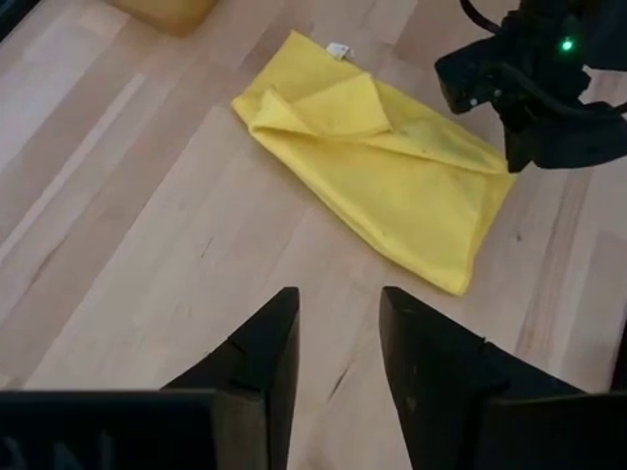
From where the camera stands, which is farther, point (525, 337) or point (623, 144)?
point (525, 337)

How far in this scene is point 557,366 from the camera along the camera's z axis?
40.1cm

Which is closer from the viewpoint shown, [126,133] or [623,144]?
[623,144]

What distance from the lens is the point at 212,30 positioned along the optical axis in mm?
478

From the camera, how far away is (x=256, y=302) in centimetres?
38.8

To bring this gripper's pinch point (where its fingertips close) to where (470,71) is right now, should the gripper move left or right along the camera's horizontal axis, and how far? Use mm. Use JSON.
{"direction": "right", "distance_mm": 119}

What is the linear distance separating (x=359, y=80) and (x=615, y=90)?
0.310 m

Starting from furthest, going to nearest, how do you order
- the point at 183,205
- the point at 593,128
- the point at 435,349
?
1. the point at 183,205
2. the point at 593,128
3. the point at 435,349

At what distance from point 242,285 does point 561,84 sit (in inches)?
12.12

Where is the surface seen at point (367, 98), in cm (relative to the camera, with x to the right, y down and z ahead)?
(5.7, -14.6, 45.6)

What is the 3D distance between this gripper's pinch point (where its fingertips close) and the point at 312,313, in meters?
0.286

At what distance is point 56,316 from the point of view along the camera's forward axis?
364 mm

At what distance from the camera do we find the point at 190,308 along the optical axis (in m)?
0.380

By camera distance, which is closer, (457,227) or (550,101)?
(550,101)

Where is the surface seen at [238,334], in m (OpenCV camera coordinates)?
(-0.014, 0.018, 0.077)

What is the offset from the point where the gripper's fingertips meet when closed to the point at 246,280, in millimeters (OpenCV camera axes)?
(-69, 22, 284)

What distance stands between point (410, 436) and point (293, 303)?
0.036 m

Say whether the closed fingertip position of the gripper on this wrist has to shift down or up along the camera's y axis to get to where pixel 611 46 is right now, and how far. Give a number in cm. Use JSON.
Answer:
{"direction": "up", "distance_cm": 13.5}

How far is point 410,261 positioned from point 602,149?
0.565 feet

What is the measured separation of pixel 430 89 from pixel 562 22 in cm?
18.9

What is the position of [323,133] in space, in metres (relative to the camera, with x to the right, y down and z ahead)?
(0.009, -0.104, 0.439)

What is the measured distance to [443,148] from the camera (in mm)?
446

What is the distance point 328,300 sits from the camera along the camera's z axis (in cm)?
39.6

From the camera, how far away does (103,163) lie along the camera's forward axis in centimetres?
41.4

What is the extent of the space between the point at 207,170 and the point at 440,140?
24.4 centimetres

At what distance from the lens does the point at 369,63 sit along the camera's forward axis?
19.17 inches

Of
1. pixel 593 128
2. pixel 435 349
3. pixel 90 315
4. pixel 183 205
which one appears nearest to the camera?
pixel 435 349
